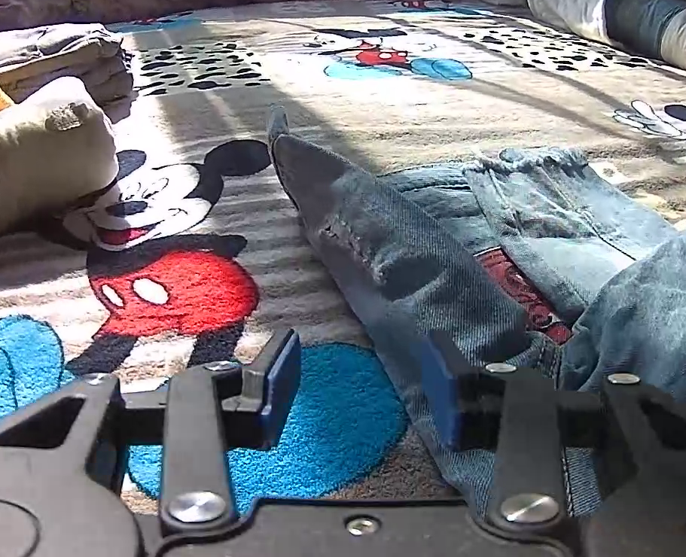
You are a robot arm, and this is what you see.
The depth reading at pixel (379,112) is 20 inches.
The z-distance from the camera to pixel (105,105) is 23 inches.
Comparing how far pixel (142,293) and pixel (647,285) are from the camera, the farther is pixel (142,293).
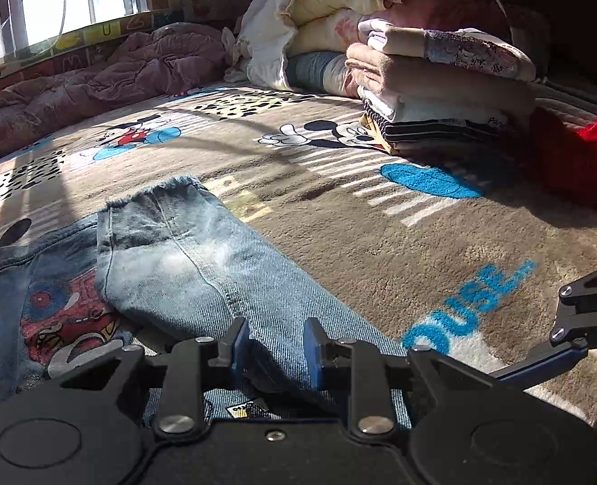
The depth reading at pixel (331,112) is 25 inches.
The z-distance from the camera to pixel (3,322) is 7 inches.
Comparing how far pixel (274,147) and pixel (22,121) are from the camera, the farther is pixel (22,121).
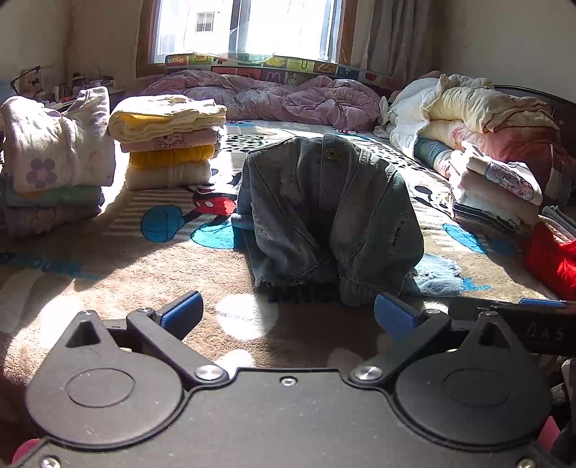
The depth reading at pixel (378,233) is 12 inches.
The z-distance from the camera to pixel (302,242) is 13 inches.
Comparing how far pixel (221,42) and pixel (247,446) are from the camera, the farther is pixel (221,42).
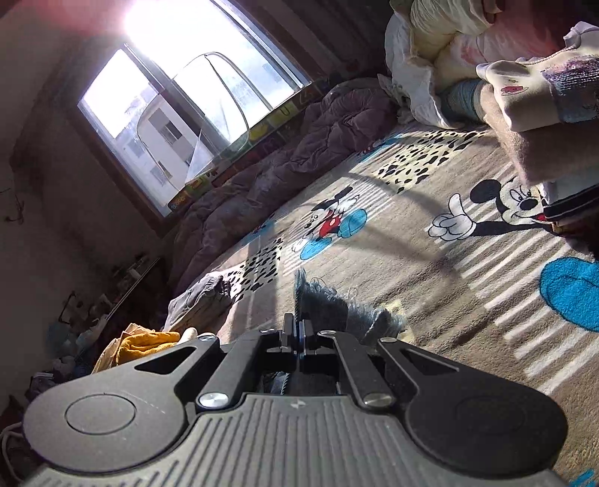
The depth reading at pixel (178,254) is 65 inches.
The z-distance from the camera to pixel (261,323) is 21 inches.
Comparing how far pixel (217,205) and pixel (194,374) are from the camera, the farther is pixel (217,205).
